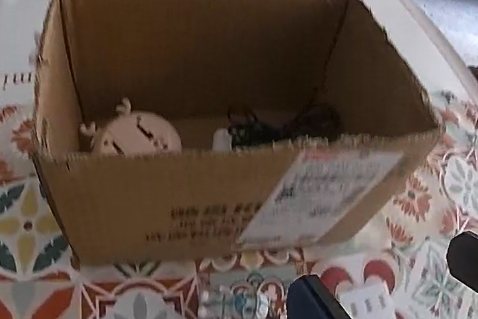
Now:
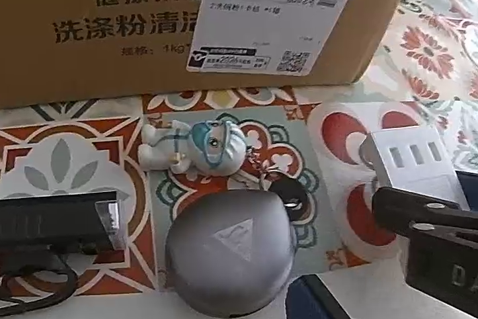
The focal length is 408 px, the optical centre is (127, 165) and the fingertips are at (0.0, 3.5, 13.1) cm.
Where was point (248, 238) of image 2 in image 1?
out of view
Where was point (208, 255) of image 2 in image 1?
out of view
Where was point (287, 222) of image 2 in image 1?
out of view
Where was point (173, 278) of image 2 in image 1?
out of view
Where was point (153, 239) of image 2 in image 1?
out of view
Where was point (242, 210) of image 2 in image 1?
out of view
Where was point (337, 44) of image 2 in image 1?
[338, 228]
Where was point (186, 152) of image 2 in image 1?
[229, 314]
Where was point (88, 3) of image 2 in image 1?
[174, 226]
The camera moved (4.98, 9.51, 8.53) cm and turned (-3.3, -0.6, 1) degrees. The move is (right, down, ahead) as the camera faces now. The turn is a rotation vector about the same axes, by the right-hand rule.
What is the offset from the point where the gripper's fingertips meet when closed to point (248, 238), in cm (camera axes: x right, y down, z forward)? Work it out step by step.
Same point in image 1: out of view, so can't triangulate
Estimated depth: about 15.6 cm
Right of the camera: about 4.8 cm
Down from the camera: about 2.9 cm
From the fingertips = (right, down, depth) - fingertips = (4.8, 2.9, 15.6) - (0.0, 3.5, 13.1) = (4.8, -0.6, 2.5) cm
Between the fingers? no
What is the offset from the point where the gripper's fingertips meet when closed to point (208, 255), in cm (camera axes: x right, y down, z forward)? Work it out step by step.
Same point in image 1: out of view, so can't triangulate
Estimated depth: about 15.4 cm
Right of the camera = (x - centre x) * depth / focal length = (208 - 127) * 15.4 / 408 = 3.1 cm
Down from the camera = (y - centre y) * depth / focal length = (255 - 165) * 15.4 / 408 = 3.4 cm
From the fingertips = (right, down, depth) - fingertips = (3.1, 3.4, 15.4) - (0.0, 3.5, 13.1) = (3.1, -0.1, 2.3) cm
Between the fingers? no
